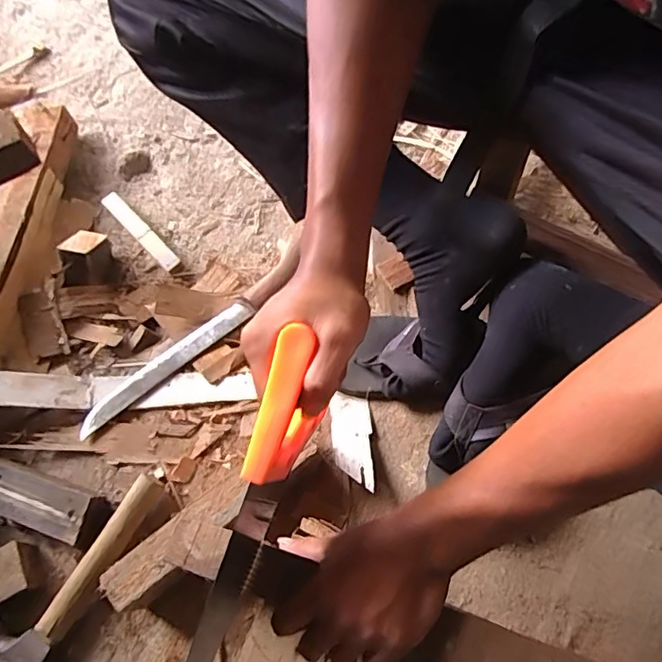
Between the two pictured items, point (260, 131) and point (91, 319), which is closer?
point (260, 131)

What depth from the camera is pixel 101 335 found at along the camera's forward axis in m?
0.66

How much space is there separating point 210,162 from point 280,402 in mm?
597

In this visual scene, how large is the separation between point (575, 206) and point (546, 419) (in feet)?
1.71

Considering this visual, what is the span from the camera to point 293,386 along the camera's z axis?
318 mm

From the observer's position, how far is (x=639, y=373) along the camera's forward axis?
0.23 meters

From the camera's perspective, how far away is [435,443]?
51.7 cm

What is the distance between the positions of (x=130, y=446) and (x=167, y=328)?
15.9cm

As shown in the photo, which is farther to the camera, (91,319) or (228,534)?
(91,319)

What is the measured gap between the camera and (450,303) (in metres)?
0.54

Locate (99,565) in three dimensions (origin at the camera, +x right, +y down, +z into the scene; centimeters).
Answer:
(-22.4, 23.0, 49.8)

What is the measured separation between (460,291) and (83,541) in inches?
17.82

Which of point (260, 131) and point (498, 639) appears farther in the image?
point (260, 131)

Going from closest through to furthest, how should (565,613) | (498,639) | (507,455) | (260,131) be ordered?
(507,455)
(498,639)
(565,613)
(260,131)

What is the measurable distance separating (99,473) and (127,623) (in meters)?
0.16

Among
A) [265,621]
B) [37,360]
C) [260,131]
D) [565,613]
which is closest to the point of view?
[265,621]

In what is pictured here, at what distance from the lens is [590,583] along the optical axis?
1.560ft

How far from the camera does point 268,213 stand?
0.76 meters

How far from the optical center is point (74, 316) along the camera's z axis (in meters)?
0.67

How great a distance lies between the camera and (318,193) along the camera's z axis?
1.187 ft

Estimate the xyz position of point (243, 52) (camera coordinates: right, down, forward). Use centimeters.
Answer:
(-8.0, -25.6, 51.4)

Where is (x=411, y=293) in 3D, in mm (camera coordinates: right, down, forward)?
(104, -45, 672)

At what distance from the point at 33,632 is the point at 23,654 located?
0.062 ft
